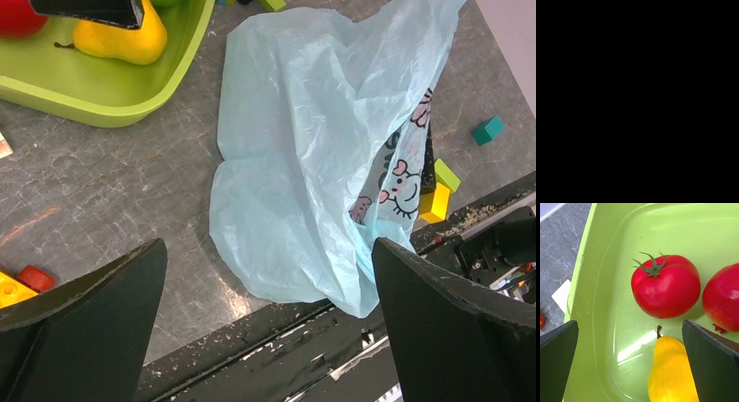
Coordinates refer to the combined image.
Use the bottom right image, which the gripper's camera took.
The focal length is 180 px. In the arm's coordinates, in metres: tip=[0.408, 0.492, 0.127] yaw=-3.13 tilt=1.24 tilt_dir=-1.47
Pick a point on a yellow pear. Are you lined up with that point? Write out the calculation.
Yellow pear: pixel (672, 368)
Spot straight below the gripper: (650, 341)
Gap right in the image ≈ 0.030 m
Gap up in the image ≈ -0.036 m
Image right, in the arm's axes = (cos(yaw), sin(yaw)) = (cos(-3.13), sin(-3.13)) = (-1.000, -0.012)
Image up, in the arm's axes = (-sin(yaw), cos(yaw)) = (0.012, -1.000)
Move = gap right · image right + gap up · image up = 0.030 · (-1.000, -0.012) + (-0.036) · (0.012, -1.000) = (-0.030, 0.036) m
Target = tip + move = (0.408, 0.492) + (-0.030, 0.036) = (0.378, 0.528) m
Distance to move = √((-0.030)² + 0.036²) = 0.047 m
Lined up (within 0.02 m)? 0.047 ≥ 0.02, so no
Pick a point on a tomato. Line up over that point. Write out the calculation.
Tomato: pixel (666, 286)
Spot straight below the gripper: (650, 341)
Gap right in the image ≈ 0.031 m
Gap up in the image ≈ 0.046 m
Image right, in the arm's axes = (cos(yaw), sin(yaw)) = (cos(-3.13), sin(-3.13)) = (-1.000, -0.012)
Image up, in the arm's axes = (-sin(yaw), cos(yaw)) = (0.012, -1.000)
Move = gap right · image right + gap up · image up = 0.031 · (-1.000, -0.012) + 0.046 · (0.012, -1.000) = (-0.030, -0.046) m
Target = tip + move = (0.408, 0.492) + (-0.030, -0.046) = (0.378, 0.446) m
Distance to move = √((-0.030)² + (-0.046)²) = 0.055 m
Lined up to begin with (within 0.02 m)? 0.055 ≥ 0.02, so no
